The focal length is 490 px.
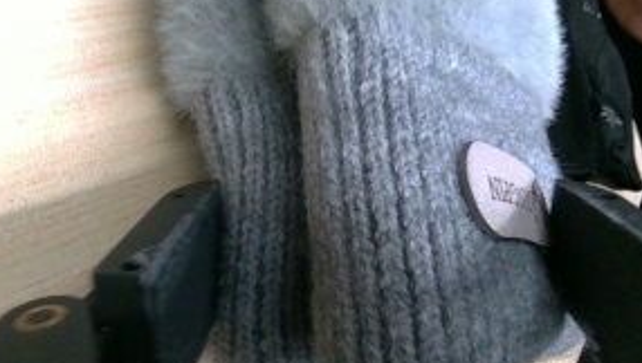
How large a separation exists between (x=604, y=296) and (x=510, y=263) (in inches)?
0.63

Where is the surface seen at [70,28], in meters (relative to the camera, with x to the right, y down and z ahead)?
(-0.051, -0.031, 0.101)

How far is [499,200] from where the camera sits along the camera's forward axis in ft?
0.311

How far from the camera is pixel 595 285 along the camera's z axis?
82mm

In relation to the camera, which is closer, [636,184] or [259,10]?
[259,10]

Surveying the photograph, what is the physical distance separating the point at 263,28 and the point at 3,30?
0.050 m

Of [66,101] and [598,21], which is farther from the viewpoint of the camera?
[598,21]

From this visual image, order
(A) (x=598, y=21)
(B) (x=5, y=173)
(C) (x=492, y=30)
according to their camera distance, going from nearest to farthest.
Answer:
(B) (x=5, y=173)
(C) (x=492, y=30)
(A) (x=598, y=21)

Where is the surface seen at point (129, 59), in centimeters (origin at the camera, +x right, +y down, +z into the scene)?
(-4.2, -2.7, 10.8)

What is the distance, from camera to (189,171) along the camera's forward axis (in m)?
0.108

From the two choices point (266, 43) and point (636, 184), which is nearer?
point (266, 43)

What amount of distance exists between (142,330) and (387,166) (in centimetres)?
4.3

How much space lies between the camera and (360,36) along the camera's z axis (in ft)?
0.290

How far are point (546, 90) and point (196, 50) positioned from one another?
0.085 metres

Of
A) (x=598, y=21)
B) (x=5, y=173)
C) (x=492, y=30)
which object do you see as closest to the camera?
(x=5, y=173)

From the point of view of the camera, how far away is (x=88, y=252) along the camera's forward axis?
0.314 feet

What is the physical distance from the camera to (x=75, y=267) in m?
0.094

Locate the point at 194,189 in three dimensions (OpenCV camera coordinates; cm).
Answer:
(-2.4, 0.2, 9.6)

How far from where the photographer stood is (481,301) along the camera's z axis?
0.092m

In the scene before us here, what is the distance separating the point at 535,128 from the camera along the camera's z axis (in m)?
0.101

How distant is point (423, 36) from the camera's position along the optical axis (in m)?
0.101

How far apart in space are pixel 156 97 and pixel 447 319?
7.8cm

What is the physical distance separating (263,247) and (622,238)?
0.198 feet
